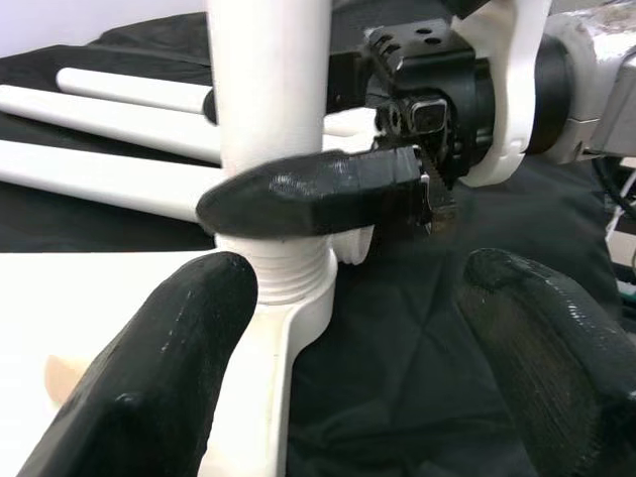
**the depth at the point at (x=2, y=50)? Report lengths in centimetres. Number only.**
48.1

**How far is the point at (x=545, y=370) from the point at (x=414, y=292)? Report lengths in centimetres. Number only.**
15.9

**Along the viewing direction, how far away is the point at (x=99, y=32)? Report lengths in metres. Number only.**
0.593

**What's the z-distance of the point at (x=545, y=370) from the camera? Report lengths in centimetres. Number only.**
6.7

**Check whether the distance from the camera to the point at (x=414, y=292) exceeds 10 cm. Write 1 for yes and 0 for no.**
1

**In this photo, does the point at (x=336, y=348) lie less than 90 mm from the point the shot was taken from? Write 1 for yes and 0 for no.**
0

